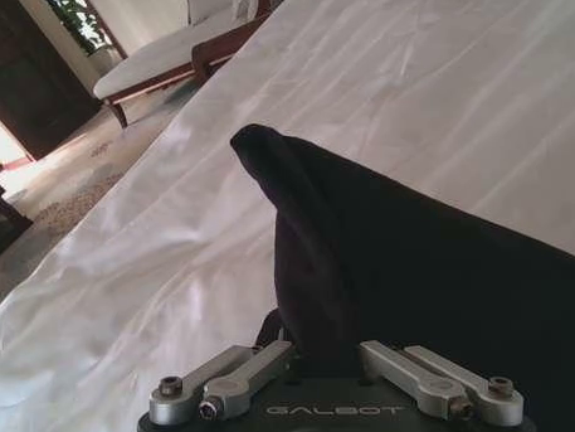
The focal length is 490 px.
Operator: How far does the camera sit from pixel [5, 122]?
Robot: 4293 millimetres
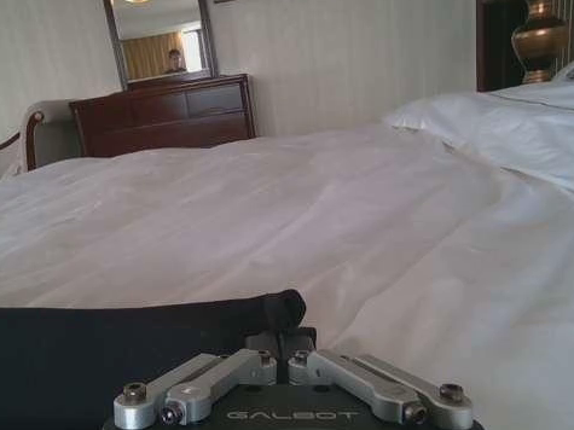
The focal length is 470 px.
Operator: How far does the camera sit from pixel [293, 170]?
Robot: 843 millimetres
